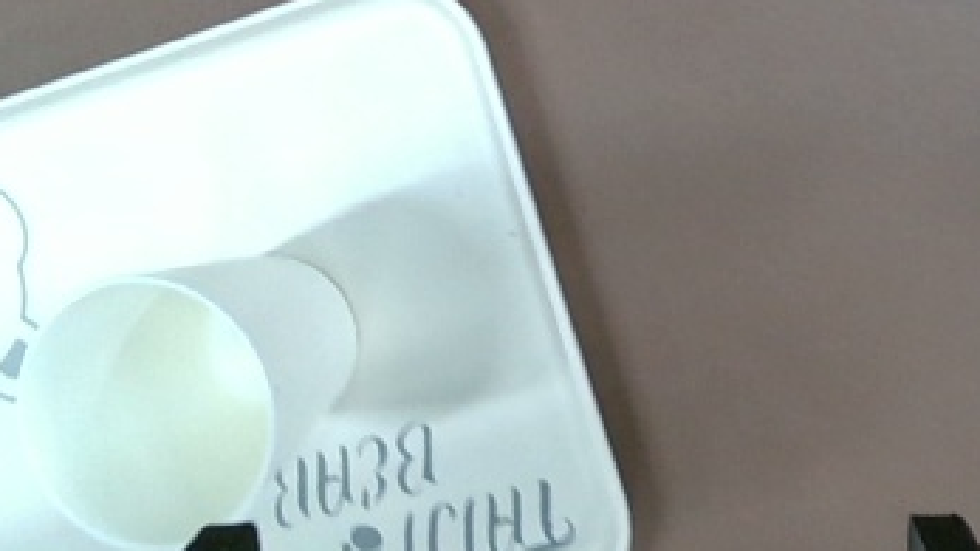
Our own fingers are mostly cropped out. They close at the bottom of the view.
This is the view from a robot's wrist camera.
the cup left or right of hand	left
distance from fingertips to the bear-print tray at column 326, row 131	9 inches
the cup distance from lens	14 inches
